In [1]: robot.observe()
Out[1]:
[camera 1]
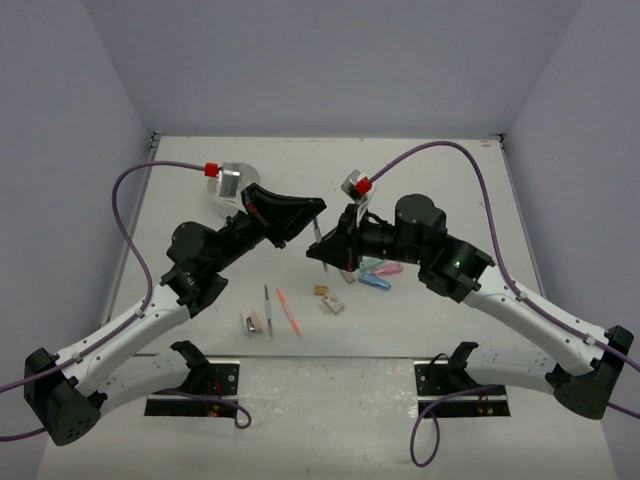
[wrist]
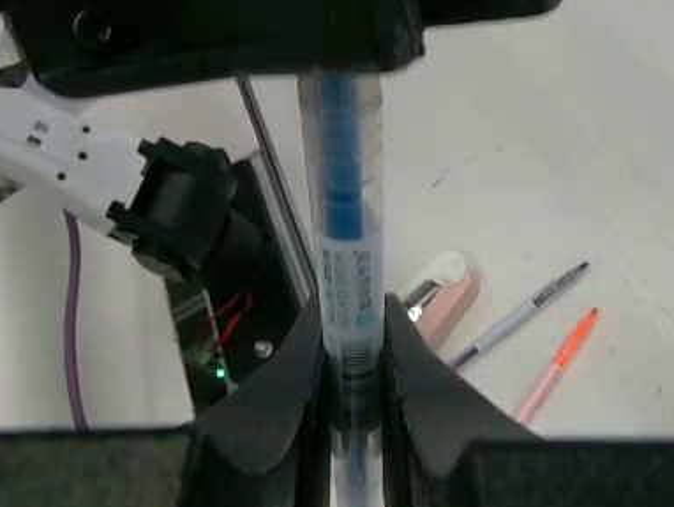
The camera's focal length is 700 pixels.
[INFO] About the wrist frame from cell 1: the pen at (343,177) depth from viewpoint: 9.1 centimeters
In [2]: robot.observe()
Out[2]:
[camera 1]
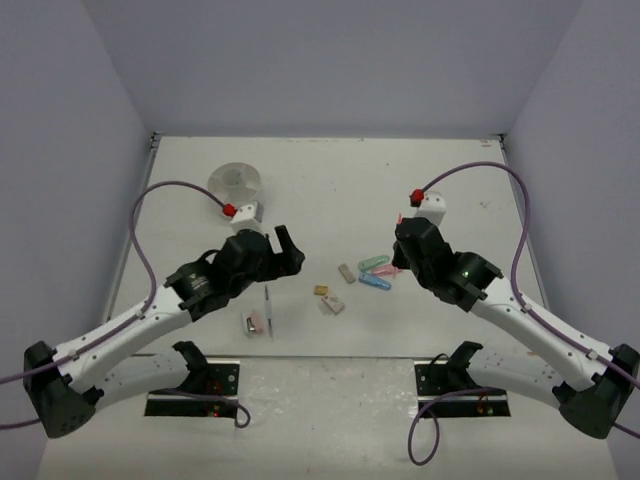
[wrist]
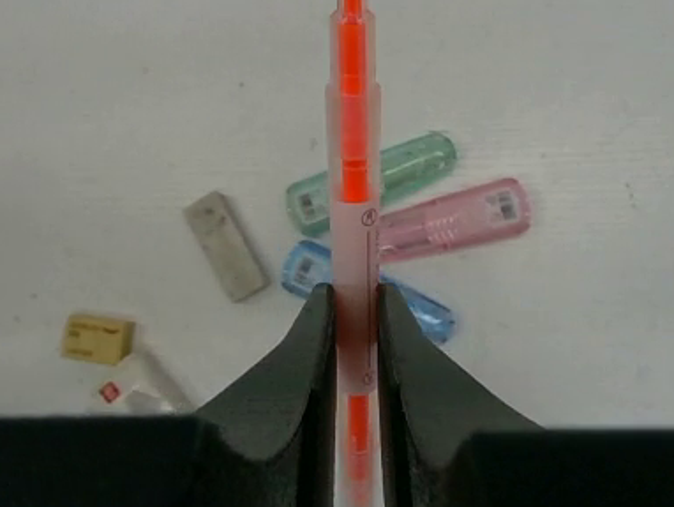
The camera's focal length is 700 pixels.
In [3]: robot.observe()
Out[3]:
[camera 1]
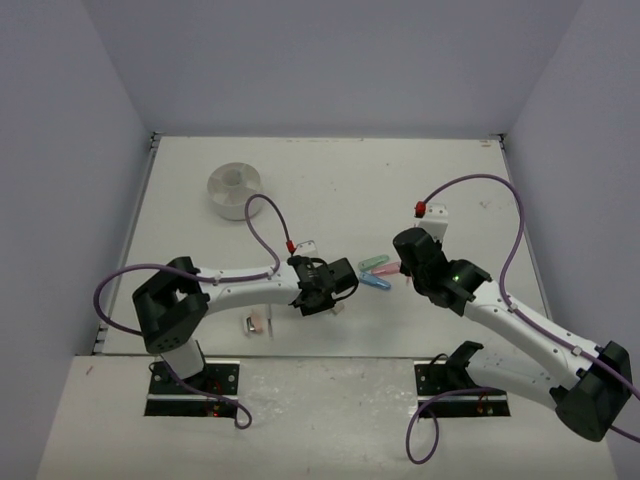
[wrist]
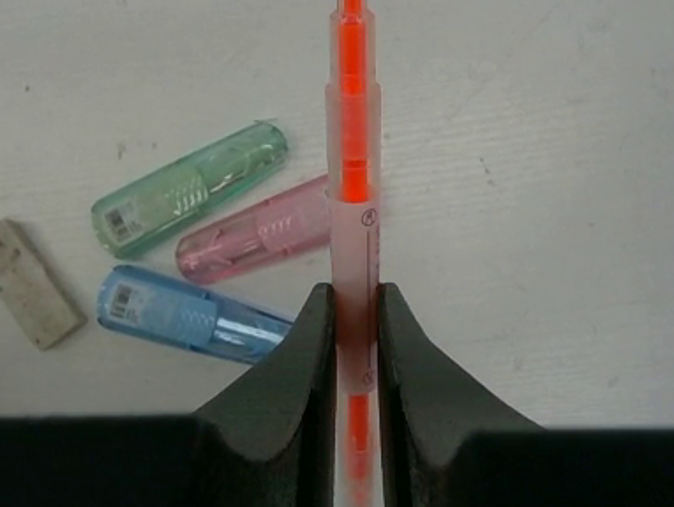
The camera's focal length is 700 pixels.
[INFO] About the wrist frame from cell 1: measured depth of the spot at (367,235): 9.8 centimeters
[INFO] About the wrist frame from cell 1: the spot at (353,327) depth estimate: 10.7 centimeters
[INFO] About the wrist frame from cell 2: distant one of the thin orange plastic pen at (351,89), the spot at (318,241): the spot at (318,241)
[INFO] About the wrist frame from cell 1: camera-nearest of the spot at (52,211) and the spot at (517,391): the spot at (517,391)
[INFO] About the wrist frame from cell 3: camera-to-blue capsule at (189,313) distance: 28.0 centimeters
